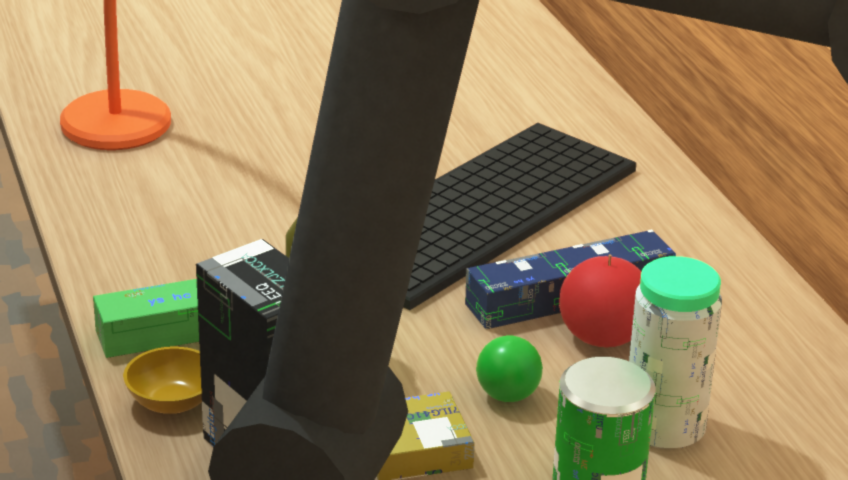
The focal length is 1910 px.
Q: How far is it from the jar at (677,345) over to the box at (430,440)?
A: 0.21 m
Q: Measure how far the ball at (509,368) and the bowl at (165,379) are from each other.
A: 0.30 m
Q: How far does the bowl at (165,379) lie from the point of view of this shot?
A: 1.64 m
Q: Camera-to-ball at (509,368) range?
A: 1.60 m
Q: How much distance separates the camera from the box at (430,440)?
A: 1.54 m
